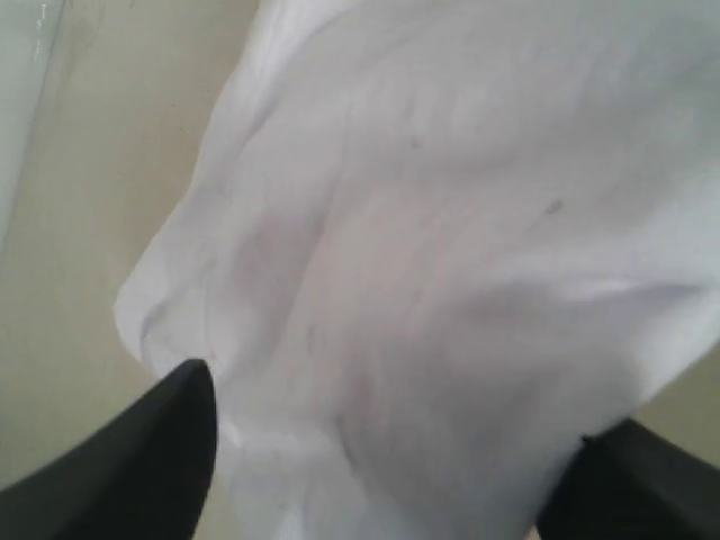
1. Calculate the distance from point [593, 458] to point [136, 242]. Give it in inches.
14.0 in
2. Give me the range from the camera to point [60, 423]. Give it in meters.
I'd say 0.444 m.
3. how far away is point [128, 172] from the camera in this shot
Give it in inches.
Point [128, 172] sits about 16.0 in away.
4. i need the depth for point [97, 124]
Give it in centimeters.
It's about 46.4 cm away.
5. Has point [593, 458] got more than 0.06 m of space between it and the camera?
Yes.
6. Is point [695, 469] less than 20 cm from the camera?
Yes.
